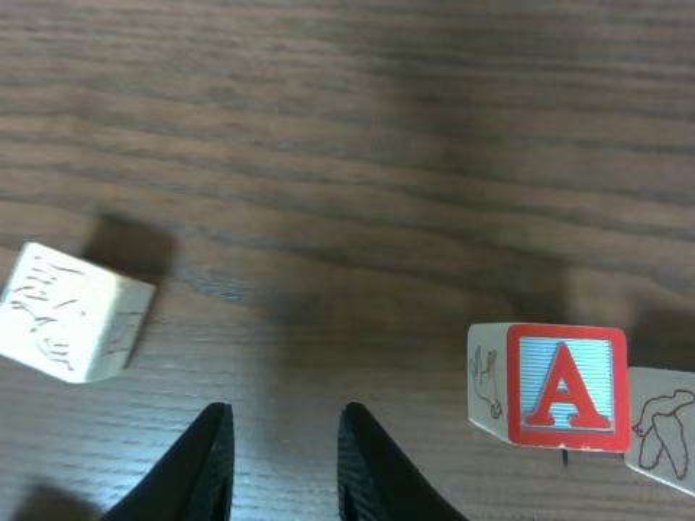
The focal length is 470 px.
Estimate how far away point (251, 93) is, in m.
0.16
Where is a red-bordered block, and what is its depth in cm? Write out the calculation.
Position in the image: (565, 359)
Edge pixels: (568, 326), (568, 447)
Size in pixels = 447 - 326 = 121 px
True size ≈ 2.9 cm
Depth = focal length · true size / size in pixels = 470 · 2.9 / 121 = 11.3 cm
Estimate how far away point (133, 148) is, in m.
0.16
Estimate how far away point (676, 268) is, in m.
0.15
